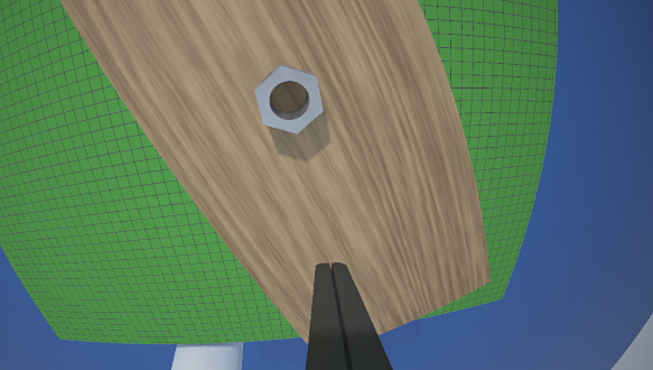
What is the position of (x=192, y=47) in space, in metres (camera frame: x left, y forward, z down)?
(0.085, 0.194, -0.091)

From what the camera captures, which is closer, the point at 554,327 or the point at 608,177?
the point at 608,177

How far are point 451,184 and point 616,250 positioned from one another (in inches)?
102.72

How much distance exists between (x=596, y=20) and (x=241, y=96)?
1.723 m

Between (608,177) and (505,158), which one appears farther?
(608,177)

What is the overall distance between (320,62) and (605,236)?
2.429 metres

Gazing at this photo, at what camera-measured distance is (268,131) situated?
0.228 meters

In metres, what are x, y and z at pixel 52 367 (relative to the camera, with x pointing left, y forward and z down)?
(1.900, 1.546, 1.296)

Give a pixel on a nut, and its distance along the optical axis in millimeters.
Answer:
(294,117), 211 millimeters

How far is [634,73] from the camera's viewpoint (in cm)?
121.9

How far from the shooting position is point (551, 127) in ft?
4.181

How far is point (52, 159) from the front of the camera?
20.5cm

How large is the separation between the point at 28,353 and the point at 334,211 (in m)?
2.660

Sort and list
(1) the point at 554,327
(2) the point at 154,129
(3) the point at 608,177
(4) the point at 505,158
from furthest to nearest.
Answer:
(1) the point at 554,327
(3) the point at 608,177
(4) the point at 505,158
(2) the point at 154,129

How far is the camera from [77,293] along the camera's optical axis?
26.5cm

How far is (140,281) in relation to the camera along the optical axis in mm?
269

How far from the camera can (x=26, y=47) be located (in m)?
0.163

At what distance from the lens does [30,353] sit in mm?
1469
